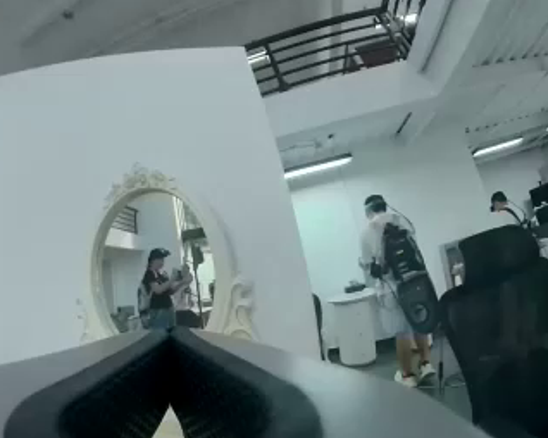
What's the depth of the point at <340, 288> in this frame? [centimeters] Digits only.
349.9

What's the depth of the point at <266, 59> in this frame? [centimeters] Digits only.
285.6

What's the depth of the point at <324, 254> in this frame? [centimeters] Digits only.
357.5

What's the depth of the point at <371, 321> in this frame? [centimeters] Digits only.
303.0

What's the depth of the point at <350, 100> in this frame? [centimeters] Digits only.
241.2

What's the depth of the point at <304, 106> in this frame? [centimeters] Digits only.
244.6

